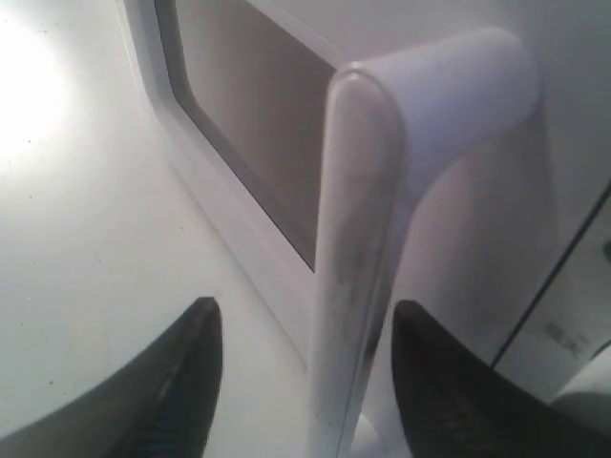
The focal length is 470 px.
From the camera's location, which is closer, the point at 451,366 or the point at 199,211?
the point at 451,366

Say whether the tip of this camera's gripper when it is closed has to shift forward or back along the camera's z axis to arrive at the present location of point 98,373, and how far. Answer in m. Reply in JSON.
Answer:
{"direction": "forward", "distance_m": 0.150}

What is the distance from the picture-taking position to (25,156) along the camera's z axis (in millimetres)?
410

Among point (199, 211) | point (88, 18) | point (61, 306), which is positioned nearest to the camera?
point (61, 306)

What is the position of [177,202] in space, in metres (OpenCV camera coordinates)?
(-0.100, -0.005, 0.371)

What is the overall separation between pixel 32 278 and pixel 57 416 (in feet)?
0.946

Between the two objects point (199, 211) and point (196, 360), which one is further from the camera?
point (199, 211)

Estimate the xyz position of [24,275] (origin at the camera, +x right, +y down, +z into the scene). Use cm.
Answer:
(-18.8, 4.4, 31.8)

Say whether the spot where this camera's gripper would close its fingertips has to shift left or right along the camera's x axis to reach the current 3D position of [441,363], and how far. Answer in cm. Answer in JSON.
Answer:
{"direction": "right", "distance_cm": 2.6}

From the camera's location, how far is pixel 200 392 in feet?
0.323

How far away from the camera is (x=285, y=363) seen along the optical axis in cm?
27.6

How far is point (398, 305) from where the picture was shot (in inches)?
4.41

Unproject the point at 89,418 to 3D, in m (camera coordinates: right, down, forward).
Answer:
(-0.030, 0.030, 0.067)

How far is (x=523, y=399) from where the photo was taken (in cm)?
7.5

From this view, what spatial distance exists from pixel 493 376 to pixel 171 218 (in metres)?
0.308

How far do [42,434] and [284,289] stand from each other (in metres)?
0.189

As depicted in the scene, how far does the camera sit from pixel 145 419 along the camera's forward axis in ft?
0.221

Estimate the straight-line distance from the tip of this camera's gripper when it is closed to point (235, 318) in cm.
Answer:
18.6

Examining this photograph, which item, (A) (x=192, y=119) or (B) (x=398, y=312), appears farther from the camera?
(A) (x=192, y=119)

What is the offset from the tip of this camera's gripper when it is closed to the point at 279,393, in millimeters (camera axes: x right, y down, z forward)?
(-13, 71, 143)

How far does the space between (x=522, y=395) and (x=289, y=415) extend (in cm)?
20.0

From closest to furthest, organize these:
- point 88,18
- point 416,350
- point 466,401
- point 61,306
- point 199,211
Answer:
point 466,401 → point 416,350 → point 61,306 → point 199,211 → point 88,18

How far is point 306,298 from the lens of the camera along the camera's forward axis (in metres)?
0.232

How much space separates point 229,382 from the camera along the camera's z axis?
267 mm

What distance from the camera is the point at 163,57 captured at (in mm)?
326

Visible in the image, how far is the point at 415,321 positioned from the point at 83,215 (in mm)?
321

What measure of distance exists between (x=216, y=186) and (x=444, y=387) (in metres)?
0.227
